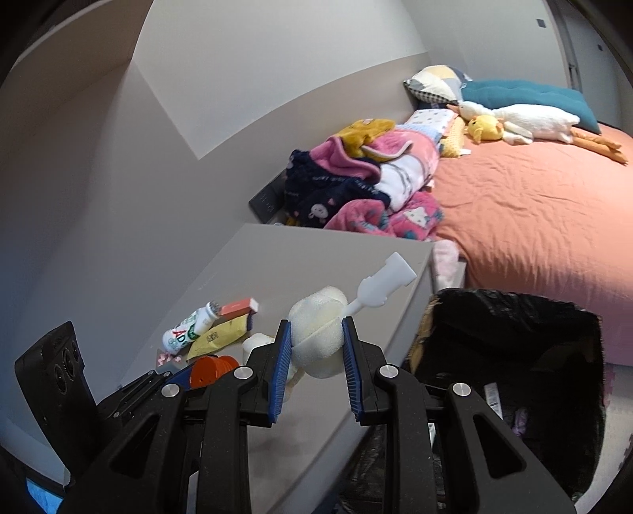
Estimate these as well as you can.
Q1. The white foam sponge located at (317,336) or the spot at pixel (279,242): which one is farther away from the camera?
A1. spot at pixel (279,242)

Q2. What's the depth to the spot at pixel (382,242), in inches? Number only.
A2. 14.1

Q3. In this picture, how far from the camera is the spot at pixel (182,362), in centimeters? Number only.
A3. 35.8

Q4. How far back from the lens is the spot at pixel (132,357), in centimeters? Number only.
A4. 44.8

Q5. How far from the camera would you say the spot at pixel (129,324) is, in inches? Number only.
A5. 17.4

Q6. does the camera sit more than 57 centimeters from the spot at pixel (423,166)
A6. yes

